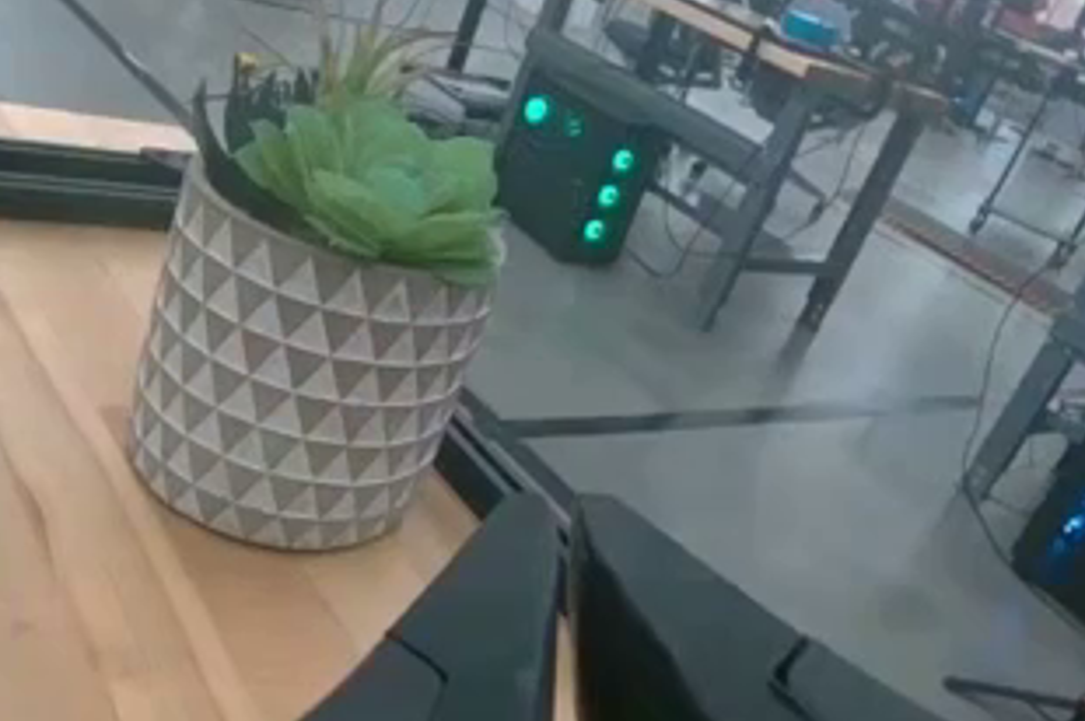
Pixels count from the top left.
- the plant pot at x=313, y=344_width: 12.0 cm
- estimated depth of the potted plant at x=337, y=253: 39.9 cm
